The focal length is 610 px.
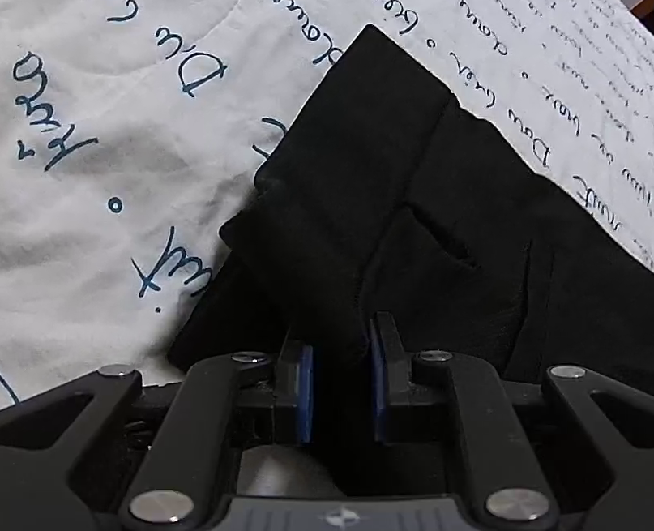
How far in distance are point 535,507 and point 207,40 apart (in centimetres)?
19.2

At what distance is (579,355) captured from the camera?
22.9 centimetres

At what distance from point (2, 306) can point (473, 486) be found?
11.0cm

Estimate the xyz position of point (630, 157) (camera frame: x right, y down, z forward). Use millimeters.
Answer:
(224, -74, 403)

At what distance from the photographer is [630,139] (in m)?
0.421

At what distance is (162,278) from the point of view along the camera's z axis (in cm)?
15.8

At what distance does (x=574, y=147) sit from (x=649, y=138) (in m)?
0.169

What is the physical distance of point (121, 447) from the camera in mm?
84

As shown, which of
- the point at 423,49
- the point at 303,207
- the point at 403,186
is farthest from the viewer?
the point at 423,49

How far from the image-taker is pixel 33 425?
79mm

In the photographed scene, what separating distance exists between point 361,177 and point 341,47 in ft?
0.278

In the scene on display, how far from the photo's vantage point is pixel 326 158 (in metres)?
0.192

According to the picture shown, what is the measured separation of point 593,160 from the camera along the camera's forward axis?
0.356m

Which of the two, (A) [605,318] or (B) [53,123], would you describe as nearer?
(B) [53,123]

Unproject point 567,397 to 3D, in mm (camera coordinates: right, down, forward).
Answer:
(36, 21, 85)

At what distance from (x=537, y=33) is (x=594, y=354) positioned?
27.7cm

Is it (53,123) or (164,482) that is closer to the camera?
(164,482)

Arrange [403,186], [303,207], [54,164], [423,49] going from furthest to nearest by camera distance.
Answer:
[423,49] → [403,186] → [303,207] → [54,164]

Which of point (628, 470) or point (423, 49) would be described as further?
point (423, 49)

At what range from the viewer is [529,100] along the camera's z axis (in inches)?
13.33

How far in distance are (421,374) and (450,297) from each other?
97 millimetres

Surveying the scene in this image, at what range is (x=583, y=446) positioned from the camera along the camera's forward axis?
75mm

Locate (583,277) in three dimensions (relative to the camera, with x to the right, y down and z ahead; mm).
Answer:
(112, 8, 252)
